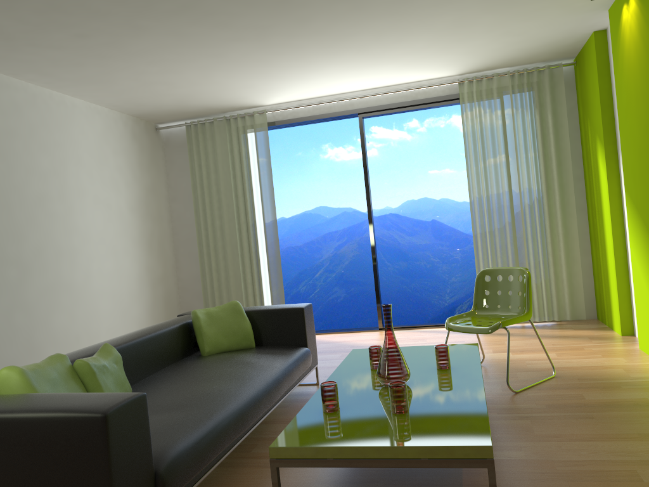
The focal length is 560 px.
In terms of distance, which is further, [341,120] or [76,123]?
[341,120]

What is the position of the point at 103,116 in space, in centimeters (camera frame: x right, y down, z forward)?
(-224, -128, 569)

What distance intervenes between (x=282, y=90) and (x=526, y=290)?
3.23 meters

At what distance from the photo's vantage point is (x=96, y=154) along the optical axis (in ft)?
18.1

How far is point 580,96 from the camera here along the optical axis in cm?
555

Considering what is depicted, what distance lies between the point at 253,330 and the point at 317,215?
841cm

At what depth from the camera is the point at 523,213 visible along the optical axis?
5.71m

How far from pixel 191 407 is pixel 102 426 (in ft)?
2.98

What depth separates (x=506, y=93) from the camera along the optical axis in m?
5.73

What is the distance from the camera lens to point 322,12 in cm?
384

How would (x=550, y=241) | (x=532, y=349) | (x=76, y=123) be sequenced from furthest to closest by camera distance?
(x=550, y=241) > (x=76, y=123) > (x=532, y=349)

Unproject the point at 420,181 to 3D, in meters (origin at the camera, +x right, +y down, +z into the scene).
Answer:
(2.09, -1.34, 12.21)

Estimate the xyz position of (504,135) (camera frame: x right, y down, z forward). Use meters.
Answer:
(1.84, -1.11, 5.75)

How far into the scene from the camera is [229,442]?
101 inches

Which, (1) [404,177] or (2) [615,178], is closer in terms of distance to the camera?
(2) [615,178]

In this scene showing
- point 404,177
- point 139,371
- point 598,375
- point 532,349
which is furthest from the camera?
point 404,177

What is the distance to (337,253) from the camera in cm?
1247

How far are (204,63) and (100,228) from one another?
1.97m

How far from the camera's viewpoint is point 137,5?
346cm

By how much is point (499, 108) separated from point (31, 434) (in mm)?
5169

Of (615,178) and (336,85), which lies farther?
(336,85)

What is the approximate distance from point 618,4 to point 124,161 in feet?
15.6

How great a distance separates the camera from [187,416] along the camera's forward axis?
8.34 ft
